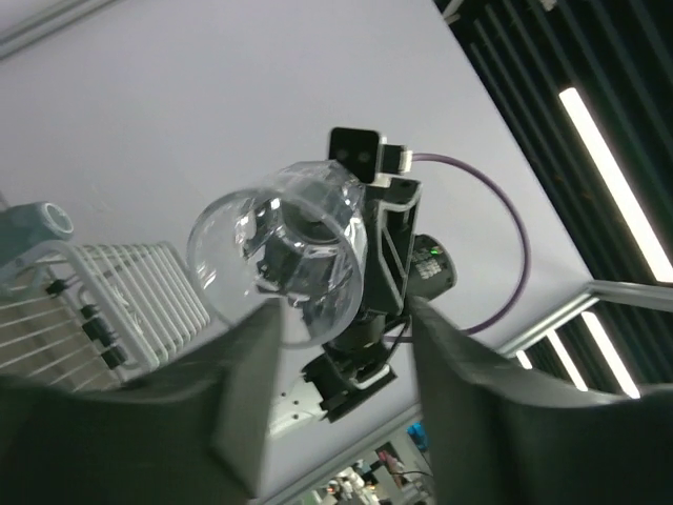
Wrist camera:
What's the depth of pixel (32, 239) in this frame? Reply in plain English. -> From the lens, pixel (32, 239) is about 51cm away.
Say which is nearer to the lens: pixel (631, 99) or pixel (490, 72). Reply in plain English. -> In the comparison between pixel (631, 99) and pixel (490, 72), the closer to the camera is pixel (631, 99).
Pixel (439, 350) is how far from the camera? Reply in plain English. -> The scene depth at pixel (439, 350) is 9cm.
